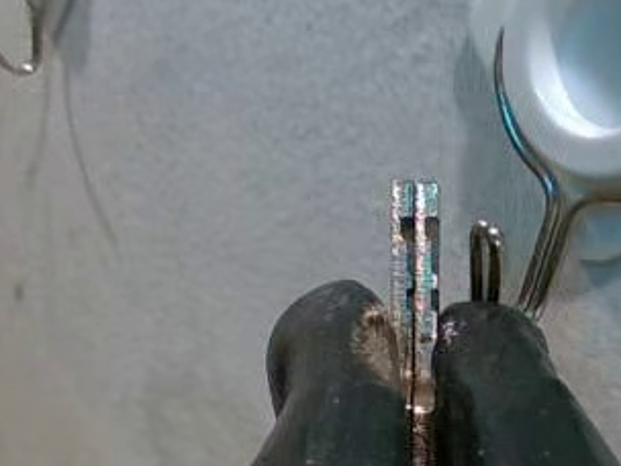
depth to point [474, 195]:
4.9 in.
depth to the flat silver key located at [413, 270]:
4.2 in.
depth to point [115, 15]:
9.3 in.
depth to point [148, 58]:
8.8 in.
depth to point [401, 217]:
4.4 in.
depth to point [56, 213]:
12.4 in.
